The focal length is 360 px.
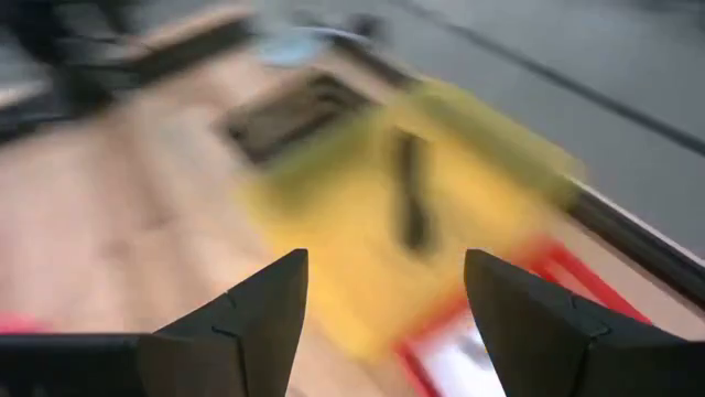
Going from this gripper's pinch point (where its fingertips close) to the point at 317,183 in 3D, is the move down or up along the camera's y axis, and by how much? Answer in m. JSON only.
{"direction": "up", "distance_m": 0.037}

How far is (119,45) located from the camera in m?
0.620

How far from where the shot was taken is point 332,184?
401mm

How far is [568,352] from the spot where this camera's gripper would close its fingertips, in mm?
54

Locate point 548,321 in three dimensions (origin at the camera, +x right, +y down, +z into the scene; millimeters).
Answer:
(37, 23, 69)

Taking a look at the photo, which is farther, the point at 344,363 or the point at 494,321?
the point at 344,363

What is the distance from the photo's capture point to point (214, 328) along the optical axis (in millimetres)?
60

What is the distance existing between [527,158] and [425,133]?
0.124 meters

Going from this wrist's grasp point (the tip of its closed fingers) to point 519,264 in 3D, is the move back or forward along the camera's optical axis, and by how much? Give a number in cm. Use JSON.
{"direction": "forward", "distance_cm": 16.3}

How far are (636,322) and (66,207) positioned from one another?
0.533m

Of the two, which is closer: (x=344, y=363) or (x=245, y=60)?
(x=344, y=363)

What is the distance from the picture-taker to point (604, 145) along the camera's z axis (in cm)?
155.4

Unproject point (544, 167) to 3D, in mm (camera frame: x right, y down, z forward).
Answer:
(176, -31, 331)

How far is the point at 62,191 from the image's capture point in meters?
0.441

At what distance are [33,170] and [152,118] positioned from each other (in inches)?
6.31

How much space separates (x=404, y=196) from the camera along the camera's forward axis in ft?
1.232

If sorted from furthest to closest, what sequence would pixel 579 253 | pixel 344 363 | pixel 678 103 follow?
1. pixel 678 103
2. pixel 579 253
3. pixel 344 363

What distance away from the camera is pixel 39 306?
0.347m

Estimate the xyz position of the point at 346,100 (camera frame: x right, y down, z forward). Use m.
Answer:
(-0.010, -0.134, 0.481)

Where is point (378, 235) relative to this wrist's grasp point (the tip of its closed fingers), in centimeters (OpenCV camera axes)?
(1.3, 1.6, 24.9)

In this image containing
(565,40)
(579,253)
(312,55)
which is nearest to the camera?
(579,253)

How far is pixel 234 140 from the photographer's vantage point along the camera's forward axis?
0.467 meters

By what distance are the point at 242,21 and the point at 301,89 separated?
0.233 meters

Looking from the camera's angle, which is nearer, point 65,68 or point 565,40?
point 65,68

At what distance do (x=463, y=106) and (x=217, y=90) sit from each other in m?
0.366

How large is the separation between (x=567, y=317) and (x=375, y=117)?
34.0cm

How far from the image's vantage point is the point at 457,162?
401 millimetres
